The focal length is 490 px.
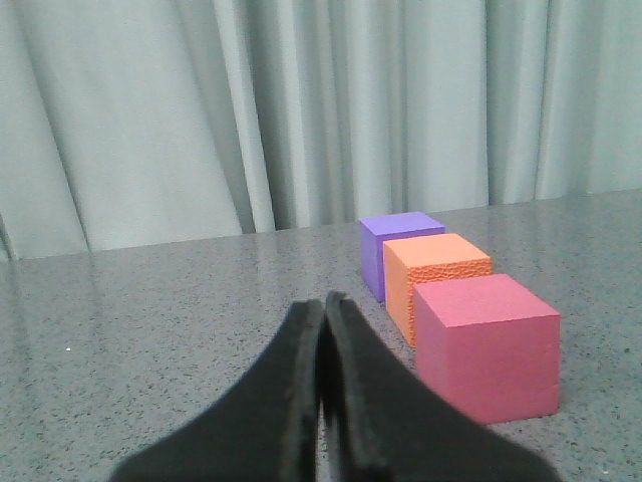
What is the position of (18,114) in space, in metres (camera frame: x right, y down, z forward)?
(-0.359, -0.122, 0.587)

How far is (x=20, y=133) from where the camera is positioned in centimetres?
59.2

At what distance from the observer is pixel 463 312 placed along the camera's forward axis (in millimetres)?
259

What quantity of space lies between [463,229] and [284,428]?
568 millimetres

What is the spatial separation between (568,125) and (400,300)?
489mm

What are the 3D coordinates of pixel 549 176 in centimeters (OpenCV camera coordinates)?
(32.6, -6.1, 71.1)

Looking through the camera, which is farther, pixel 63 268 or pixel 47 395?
pixel 63 268

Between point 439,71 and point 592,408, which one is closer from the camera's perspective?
point 592,408

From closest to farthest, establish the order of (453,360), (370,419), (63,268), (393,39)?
(370,419)
(453,360)
(63,268)
(393,39)

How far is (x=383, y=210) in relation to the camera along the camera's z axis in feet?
2.276

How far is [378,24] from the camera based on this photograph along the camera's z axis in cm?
63.1

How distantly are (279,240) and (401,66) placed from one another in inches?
11.42

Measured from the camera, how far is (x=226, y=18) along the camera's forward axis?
596 mm

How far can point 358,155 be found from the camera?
673mm

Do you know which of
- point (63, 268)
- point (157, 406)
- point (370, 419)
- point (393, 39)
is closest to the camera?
point (370, 419)

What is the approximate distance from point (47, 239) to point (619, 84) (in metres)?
0.806

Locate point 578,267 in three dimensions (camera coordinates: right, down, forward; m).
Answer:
(0.236, 0.045, 0.457)

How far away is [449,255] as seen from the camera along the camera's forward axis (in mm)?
344

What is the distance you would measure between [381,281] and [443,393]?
0.531 ft

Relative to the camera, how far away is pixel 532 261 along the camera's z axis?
0.481 meters

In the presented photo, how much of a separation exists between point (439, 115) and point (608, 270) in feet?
1.025

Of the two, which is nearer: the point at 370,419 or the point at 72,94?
the point at 370,419

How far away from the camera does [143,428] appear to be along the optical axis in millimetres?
283
